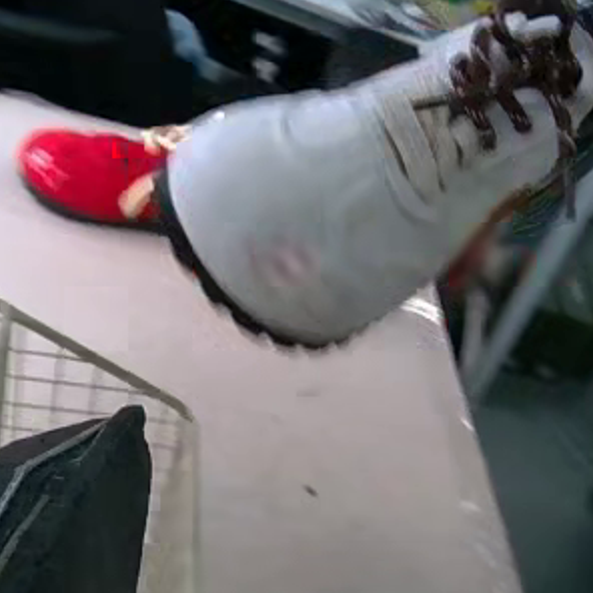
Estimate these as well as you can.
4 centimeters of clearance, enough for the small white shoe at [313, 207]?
no

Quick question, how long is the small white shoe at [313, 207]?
approximately 12.5 centimeters

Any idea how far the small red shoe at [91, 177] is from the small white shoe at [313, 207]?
approximately 35.5 centimeters

